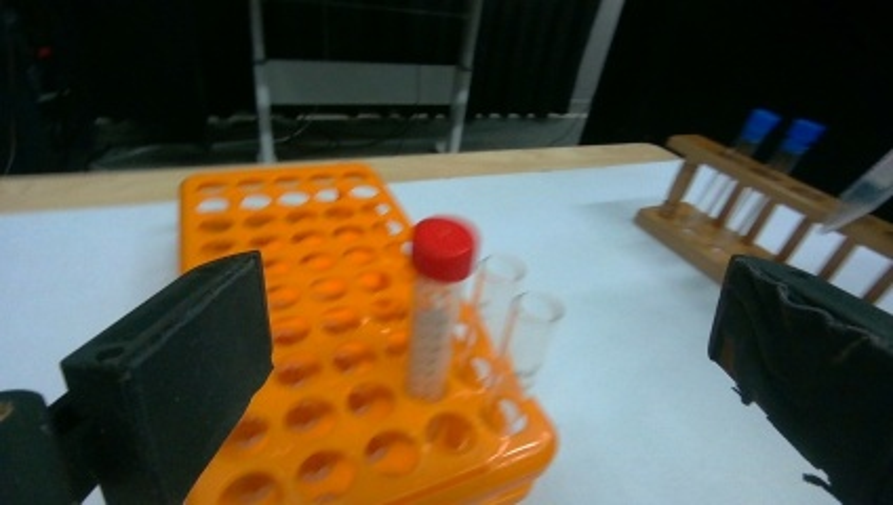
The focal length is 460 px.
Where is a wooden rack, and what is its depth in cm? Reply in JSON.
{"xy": [681, 226], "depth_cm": 40.0}
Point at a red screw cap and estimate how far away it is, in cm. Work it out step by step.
Position in the image: (445, 236)
Endpoints: (413, 249), (474, 249)
Apparent size = 474 - 413 = 61 px
Actual size ~ 1.8 cm
Distance from the camera = focal length * actual size / apparent size = 460 * 1.8 / 61 = 13.6 cm
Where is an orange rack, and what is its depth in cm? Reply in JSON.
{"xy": [335, 440], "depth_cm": 15.7}
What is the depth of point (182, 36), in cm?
131.9
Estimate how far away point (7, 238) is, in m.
0.286
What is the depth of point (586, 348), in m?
0.281
